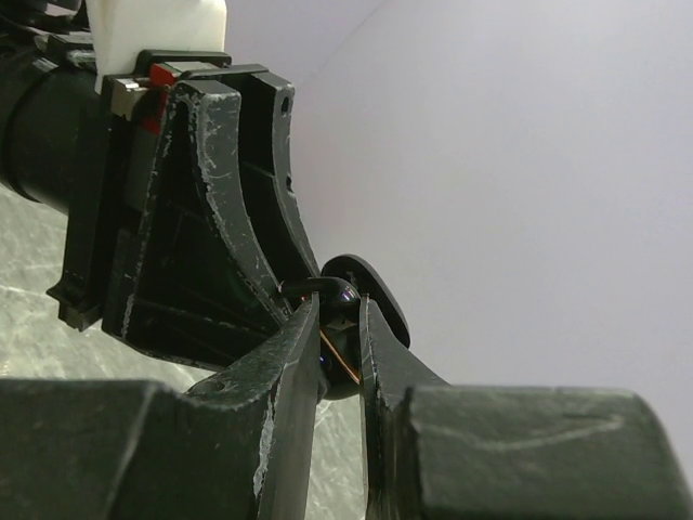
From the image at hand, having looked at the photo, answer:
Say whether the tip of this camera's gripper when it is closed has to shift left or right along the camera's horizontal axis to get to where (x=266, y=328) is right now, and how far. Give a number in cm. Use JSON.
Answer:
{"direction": "left", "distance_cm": 2.8}

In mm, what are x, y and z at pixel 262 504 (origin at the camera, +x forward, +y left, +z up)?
(68, 15, -40)

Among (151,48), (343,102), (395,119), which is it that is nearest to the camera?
(151,48)

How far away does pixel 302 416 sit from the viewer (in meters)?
0.09

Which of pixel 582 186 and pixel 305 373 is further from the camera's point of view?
pixel 582 186

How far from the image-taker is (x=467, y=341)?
0.76 m

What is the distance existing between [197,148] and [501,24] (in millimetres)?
788

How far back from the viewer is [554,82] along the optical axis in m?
0.70

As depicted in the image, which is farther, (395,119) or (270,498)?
(395,119)

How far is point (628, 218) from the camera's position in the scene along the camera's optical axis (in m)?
0.65

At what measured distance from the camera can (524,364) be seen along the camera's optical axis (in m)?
0.72

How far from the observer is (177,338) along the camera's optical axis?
165mm

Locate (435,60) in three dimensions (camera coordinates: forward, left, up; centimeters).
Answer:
(79.6, -15.3, 37.1)

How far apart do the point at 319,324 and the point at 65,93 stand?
0.12m

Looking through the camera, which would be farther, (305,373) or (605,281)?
(605,281)

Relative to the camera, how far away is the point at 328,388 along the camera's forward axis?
0.18 meters

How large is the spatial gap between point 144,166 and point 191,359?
75 millimetres

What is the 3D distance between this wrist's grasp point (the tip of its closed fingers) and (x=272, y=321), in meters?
0.03

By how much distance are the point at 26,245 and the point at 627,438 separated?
22.37 inches

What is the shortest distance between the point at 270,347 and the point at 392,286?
736mm

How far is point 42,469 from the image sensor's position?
3.0 centimetres

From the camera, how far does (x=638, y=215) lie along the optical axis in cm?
64.6

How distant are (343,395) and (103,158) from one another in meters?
0.12

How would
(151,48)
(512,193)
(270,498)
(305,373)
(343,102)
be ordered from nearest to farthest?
1. (270,498)
2. (305,373)
3. (151,48)
4. (512,193)
5. (343,102)

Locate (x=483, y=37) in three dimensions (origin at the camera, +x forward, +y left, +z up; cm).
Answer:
(75.5, -23.1, 39.4)

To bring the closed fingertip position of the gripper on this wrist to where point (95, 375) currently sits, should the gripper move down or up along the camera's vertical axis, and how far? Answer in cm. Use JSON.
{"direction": "down", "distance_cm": 10.1}

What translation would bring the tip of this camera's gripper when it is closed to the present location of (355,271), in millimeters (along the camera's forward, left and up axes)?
(32, -6, 13)
